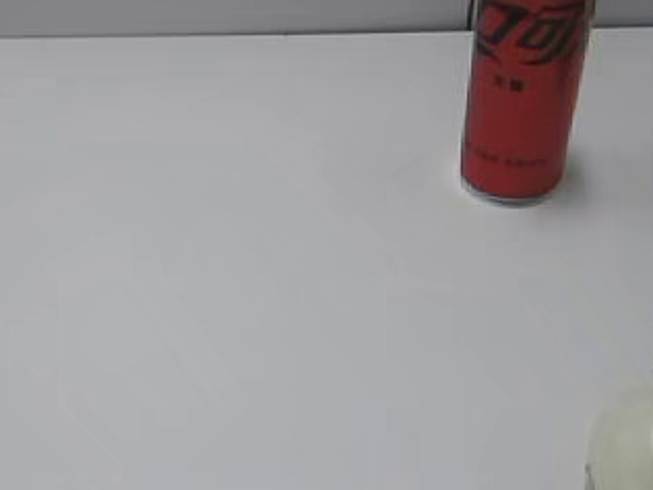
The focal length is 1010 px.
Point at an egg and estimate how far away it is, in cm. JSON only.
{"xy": [651, 464], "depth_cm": 35.5}
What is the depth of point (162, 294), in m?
0.493
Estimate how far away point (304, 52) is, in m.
0.643
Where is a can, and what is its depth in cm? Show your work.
Location: (538, 52)
Edges: (473, 39), (583, 62)
Size in the image = sqrt((583 - 473)^2 + (62 - 39)^2) = 112 px
Physical size ≈ 5.1 cm
Distance = focal length * physical size / size in the image = 1010 * 5.1 / 112 = 46.0 cm
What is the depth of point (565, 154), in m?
0.515
